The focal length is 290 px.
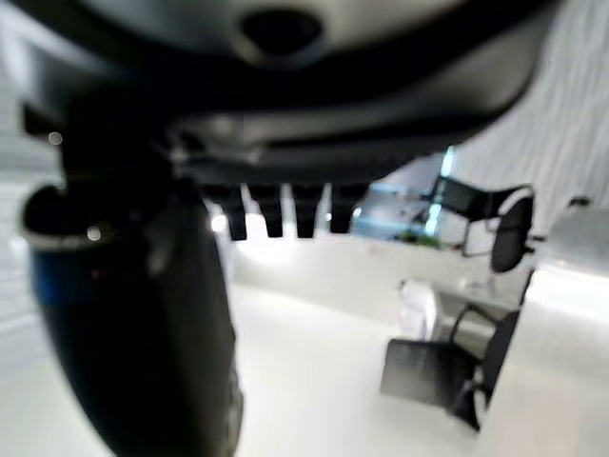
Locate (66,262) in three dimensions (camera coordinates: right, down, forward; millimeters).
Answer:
(-48, 5, 58)

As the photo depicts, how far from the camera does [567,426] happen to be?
12.98 inches

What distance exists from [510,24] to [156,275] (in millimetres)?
92

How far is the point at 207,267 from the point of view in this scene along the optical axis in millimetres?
76

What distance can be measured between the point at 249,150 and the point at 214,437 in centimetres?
8.4

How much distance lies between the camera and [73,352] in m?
0.066

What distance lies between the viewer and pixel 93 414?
0.240ft

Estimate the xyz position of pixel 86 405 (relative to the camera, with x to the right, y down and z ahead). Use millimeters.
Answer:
(-55, 42, 72)

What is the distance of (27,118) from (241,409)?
0.176m

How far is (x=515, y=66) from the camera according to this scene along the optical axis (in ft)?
0.181

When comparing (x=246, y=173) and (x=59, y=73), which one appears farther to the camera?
(x=246, y=173)

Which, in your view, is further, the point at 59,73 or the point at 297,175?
the point at 297,175

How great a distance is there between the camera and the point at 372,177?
91 millimetres

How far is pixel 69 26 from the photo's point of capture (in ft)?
0.162

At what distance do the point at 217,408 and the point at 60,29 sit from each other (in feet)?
0.315

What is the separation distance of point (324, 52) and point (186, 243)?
0.174 feet

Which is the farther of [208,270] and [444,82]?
[208,270]

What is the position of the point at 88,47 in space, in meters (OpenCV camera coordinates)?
(-0.038, -0.034, 0.050)

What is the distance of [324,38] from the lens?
0.206ft

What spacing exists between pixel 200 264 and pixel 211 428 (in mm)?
51

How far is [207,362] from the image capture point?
8.0cm
